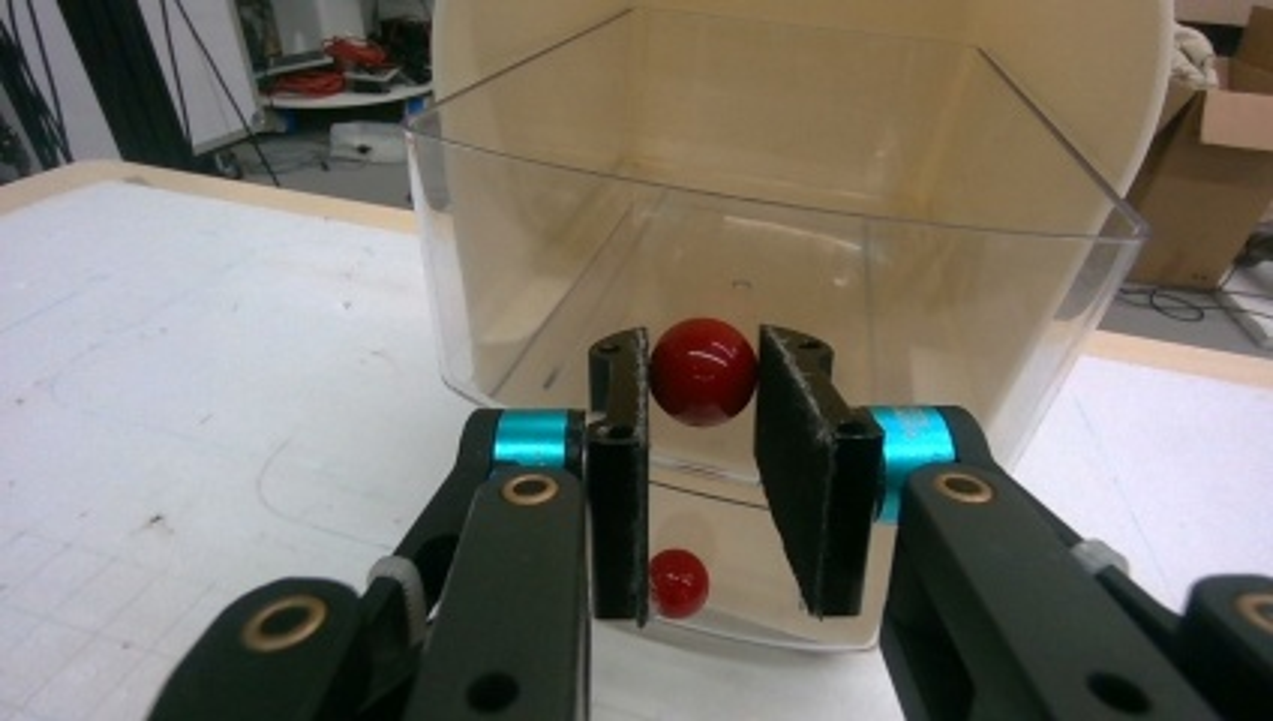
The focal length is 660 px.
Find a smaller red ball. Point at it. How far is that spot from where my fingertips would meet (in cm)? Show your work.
Where the fingertips would meet: at (687, 398), depth ≈ 11.2 cm
Smaller red ball: at (680, 581), depth ≈ 16.3 cm
Forward = object depth - fingertip depth = 16.3 - 11.2 = 5.1 cm
Right of the fingertips ≈ 0.2 cm
Down from the fingertips ≈ 4.9 cm
Total distance = √(forward² + right² + down²) = √(5.1² + 0.2² + 4.9²) = 7.1 cm
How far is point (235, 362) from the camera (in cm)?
31.7
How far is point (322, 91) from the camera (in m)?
2.45
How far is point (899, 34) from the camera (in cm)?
26.8
